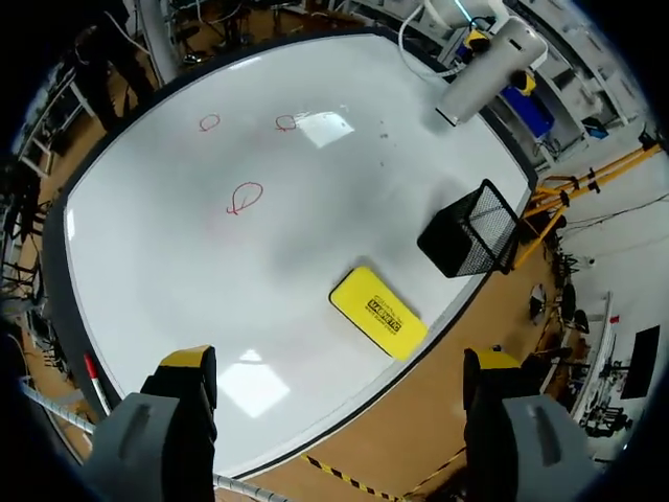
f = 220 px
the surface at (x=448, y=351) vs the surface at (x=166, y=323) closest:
the surface at (x=166, y=323)
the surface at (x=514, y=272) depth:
129.5 centimeters
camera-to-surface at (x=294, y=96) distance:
27.4 centimeters
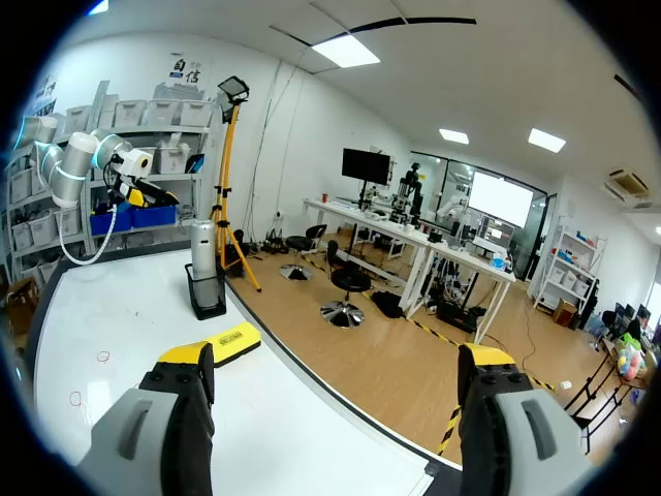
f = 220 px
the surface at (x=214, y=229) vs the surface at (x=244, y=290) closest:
the surface at (x=214, y=229)
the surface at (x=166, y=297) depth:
39.8 centimeters
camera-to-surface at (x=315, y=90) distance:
262.3 centimeters
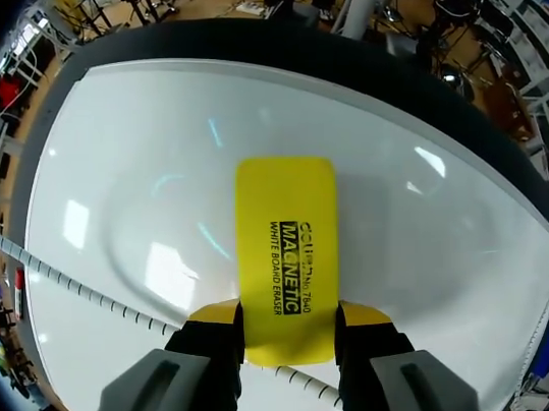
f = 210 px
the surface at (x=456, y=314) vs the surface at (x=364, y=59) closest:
the surface at (x=456, y=314)
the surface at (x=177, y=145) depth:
13.6 centimeters
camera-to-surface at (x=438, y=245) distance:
12.0 centimeters
